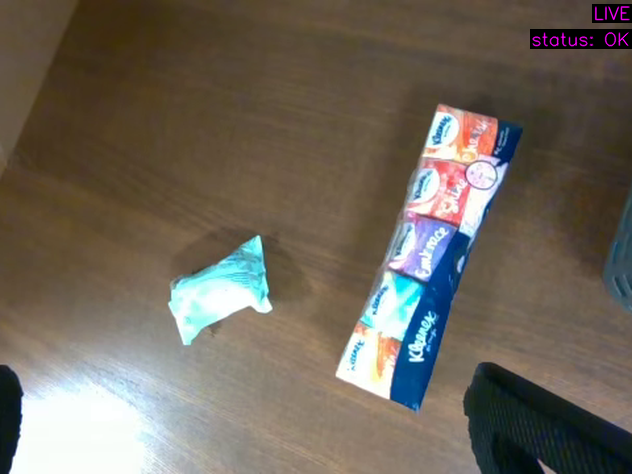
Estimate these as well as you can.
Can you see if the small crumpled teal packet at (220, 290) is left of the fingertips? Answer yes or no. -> yes
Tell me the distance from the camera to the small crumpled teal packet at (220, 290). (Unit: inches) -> 17.1 inches
